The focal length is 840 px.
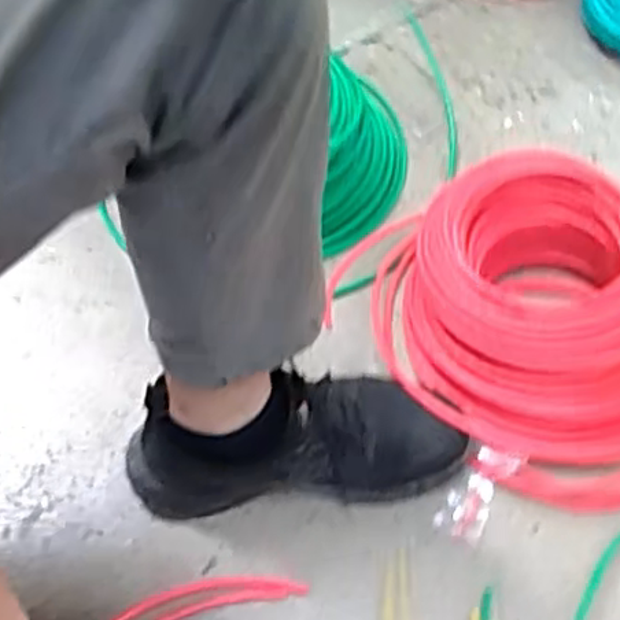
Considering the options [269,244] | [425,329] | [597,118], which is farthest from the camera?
[597,118]

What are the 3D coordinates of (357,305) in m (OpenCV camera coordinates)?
(0.050, -0.006, 0.880)

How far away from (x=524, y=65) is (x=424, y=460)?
0.55 metres

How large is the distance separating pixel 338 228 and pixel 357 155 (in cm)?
7.3

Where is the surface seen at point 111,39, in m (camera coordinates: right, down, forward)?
(-0.076, -0.104, 0.315)

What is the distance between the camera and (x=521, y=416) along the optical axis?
71.2 centimetres

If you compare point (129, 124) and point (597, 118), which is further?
point (597, 118)

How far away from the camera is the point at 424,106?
996 millimetres

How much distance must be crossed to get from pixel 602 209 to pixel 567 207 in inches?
1.47

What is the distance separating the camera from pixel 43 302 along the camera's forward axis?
0.78m

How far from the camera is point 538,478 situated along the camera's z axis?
0.71 m

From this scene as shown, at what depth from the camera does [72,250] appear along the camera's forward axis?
2.696 feet

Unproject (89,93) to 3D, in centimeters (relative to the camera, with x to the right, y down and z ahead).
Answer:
(-8.6, -8.5, 32.3)

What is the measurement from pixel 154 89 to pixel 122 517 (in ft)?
1.50

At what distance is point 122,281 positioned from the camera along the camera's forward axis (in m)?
0.80

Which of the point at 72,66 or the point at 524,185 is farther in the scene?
the point at 524,185

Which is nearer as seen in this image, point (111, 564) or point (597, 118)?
point (111, 564)

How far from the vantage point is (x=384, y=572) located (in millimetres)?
674

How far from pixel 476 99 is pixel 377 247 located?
0.829 ft

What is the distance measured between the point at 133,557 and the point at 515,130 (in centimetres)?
60.3

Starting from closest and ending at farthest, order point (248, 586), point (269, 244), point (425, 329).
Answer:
point (269, 244) < point (248, 586) < point (425, 329)

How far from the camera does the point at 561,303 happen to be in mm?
676

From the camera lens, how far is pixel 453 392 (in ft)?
2.39
